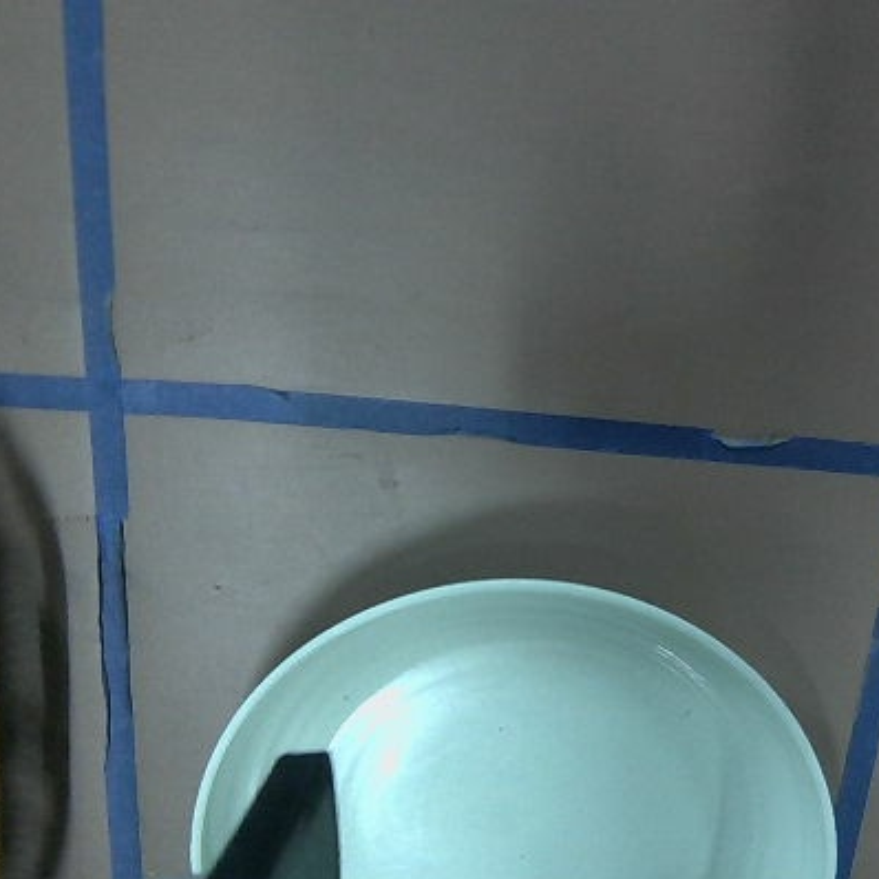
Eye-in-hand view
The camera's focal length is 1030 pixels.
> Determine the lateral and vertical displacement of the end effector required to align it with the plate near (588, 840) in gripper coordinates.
left 0.9 cm and down 9.7 cm
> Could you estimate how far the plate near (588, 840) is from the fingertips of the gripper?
approximately 18.6 cm
